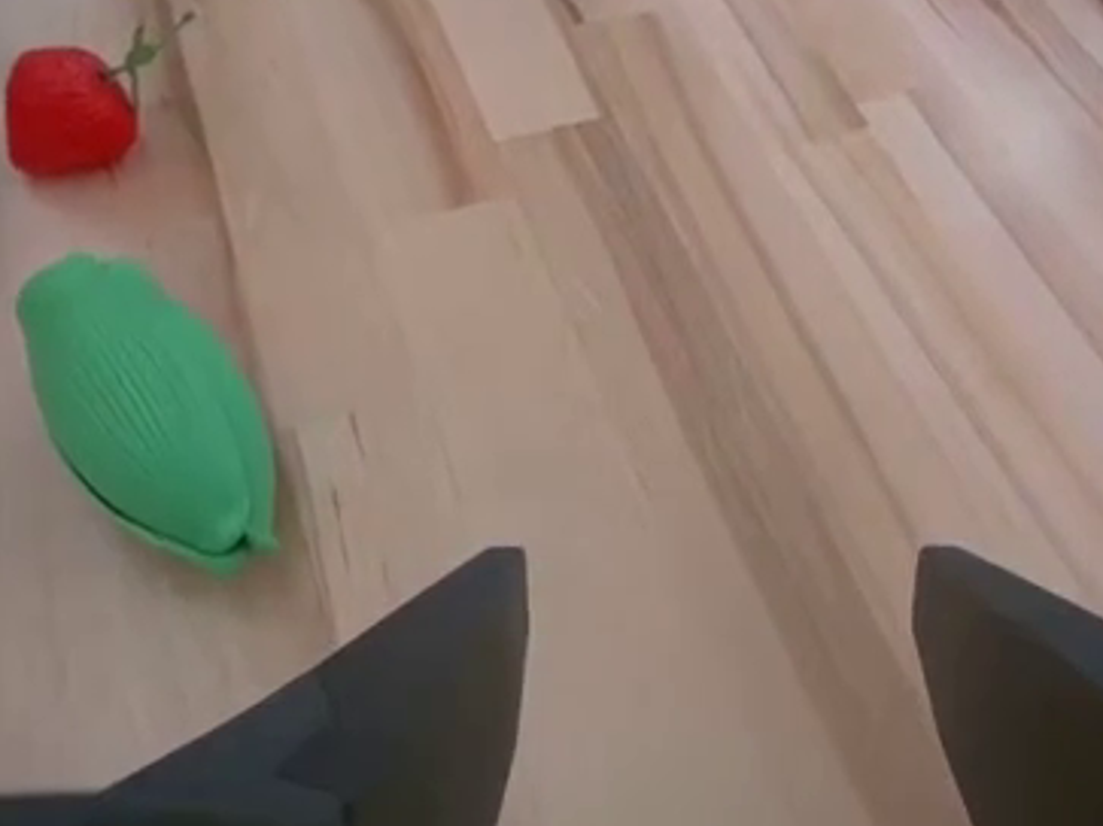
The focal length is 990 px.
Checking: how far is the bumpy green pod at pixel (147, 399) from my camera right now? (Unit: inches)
about 9.4 inches
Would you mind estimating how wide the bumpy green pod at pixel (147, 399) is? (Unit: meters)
about 0.046 meters
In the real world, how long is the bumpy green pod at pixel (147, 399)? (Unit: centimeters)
about 9.3 centimeters
